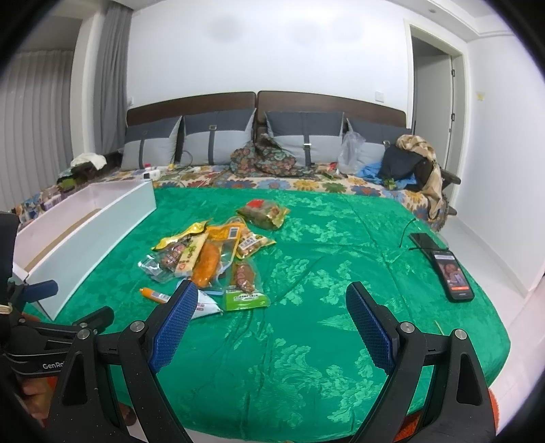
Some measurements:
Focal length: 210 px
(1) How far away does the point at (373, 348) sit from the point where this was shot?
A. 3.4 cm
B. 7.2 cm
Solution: B
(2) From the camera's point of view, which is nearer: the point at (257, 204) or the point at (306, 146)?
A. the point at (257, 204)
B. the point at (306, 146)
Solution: A
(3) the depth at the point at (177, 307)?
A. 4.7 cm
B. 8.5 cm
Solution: B
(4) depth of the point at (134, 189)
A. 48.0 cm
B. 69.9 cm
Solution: A
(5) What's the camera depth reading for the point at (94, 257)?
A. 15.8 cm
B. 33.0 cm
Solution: B
